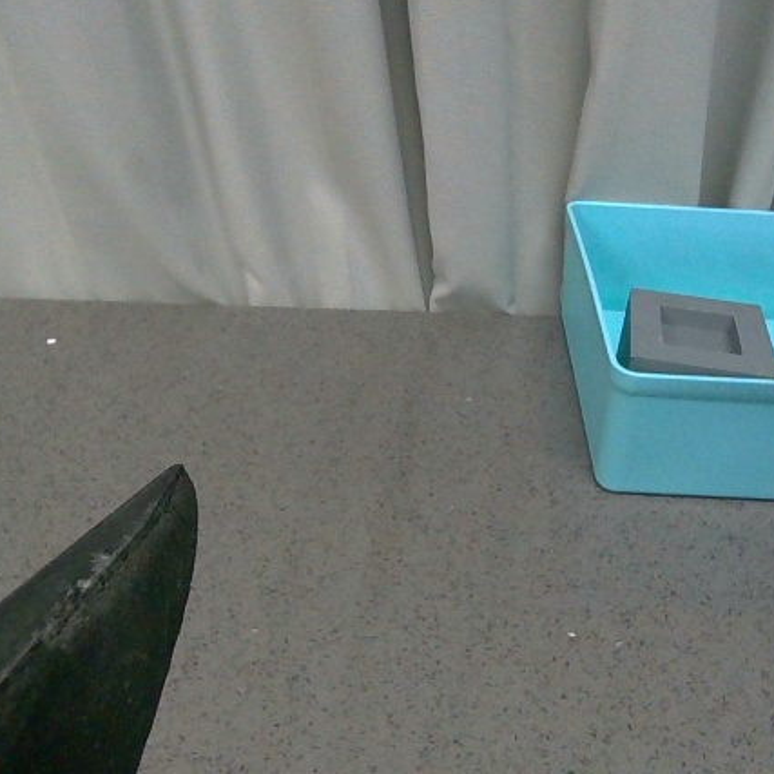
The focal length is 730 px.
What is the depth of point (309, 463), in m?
0.483
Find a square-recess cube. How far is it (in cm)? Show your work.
Position in the image: (678, 334)
Endpoints: (624, 327), (773, 347)
Apparent size = sqrt((773 - 624)^2 + (347 - 327)^2) = 150 px
Physical size ≈ 9.4 cm
Distance from the camera = focal length * physical size / apparent size = 730 * 9.4 / 150 = 45.7 cm
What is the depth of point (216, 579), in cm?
40.4
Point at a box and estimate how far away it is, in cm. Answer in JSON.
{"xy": [666, 434], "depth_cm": 43.0}
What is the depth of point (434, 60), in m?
0.510
